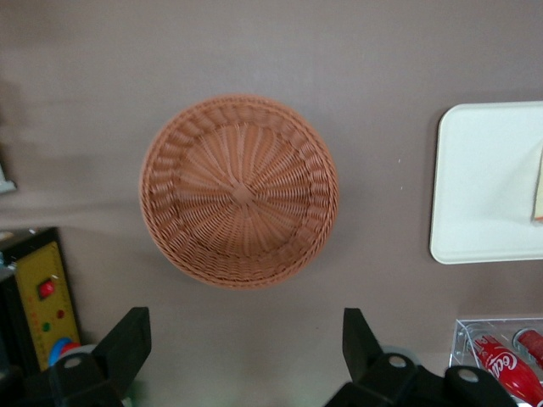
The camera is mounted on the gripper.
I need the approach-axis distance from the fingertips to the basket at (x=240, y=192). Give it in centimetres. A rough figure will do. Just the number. 37
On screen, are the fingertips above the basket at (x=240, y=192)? No.
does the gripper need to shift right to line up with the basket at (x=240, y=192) No.
